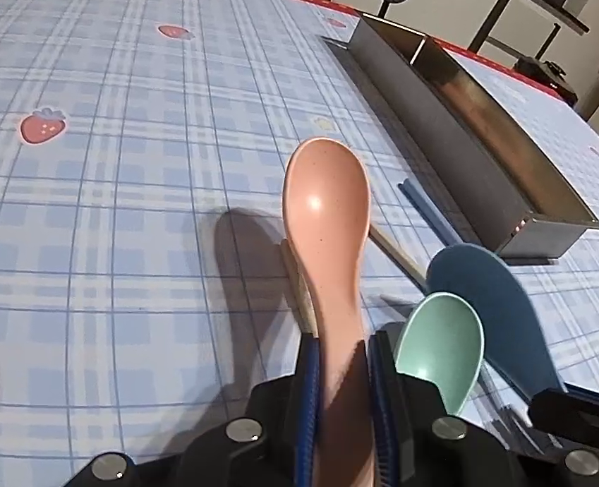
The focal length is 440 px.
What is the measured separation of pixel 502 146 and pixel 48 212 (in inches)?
13.05

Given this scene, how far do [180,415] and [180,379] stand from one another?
0.013 m

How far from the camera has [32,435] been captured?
102mm

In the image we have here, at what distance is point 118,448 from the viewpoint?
11.0cm

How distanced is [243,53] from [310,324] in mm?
234

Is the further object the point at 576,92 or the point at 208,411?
the point at 576,92

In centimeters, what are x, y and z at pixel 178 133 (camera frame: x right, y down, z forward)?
(-6.5, -5.7, 21.9)

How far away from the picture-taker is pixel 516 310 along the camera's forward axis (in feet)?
0.533

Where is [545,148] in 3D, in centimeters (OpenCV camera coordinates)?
(28.5, -11.2, 44.2)

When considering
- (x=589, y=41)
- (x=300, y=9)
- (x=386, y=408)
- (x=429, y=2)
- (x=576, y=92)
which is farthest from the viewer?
(x=576, y=92)

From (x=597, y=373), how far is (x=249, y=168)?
233 millimetres

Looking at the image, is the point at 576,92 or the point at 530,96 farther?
the point at 576,92

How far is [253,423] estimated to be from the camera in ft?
0.265

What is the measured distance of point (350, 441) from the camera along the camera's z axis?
0.334ft

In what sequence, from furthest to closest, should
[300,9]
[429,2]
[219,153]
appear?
[429,2]
[300,9]
[219,153]

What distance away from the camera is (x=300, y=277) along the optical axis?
18.2 centimetres

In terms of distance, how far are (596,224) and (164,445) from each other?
0.285 meters

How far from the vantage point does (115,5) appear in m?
0.308

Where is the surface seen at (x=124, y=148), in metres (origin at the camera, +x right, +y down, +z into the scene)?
(-0.086, -0.046, 0.197)

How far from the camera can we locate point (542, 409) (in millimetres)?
147

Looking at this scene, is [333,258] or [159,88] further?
[159,88]

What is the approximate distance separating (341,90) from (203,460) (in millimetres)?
305

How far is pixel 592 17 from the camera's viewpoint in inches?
56.16
